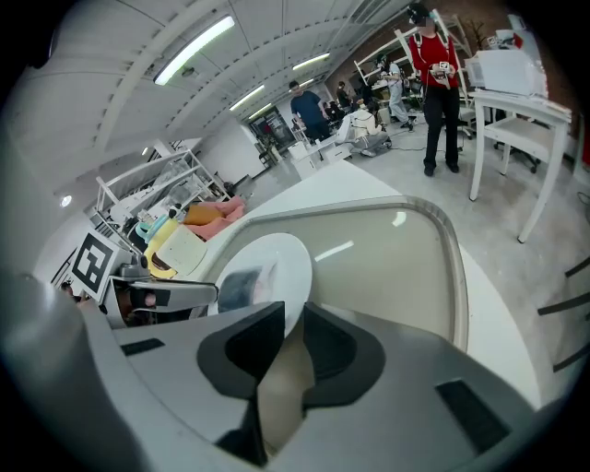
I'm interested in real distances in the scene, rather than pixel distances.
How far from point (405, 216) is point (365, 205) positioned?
2.00 inches

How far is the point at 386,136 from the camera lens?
1.566 metres

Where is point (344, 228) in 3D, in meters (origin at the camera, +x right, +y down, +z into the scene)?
(0.060, -0.010, 0.164)

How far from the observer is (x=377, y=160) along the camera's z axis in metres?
1.476

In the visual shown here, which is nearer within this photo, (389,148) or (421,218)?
(421,218)

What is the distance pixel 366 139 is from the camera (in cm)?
159.8

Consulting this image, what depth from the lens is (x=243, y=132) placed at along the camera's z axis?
144.50 inches

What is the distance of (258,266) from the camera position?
6.54 inches

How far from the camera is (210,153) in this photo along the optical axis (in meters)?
3.901

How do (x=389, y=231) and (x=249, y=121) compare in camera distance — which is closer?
(x=389, y=231)

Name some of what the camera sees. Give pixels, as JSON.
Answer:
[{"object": "plate", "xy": [277, 253]}]

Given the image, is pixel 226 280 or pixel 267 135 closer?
pixel 226 280

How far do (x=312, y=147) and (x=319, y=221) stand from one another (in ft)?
7.843

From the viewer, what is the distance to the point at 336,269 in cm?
13.9

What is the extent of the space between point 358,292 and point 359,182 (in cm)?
16.1

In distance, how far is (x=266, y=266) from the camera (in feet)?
0.529

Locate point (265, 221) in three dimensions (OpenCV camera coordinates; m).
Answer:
(-0.057, -0.028, 0.266)

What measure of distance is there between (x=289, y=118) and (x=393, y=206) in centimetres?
514.7
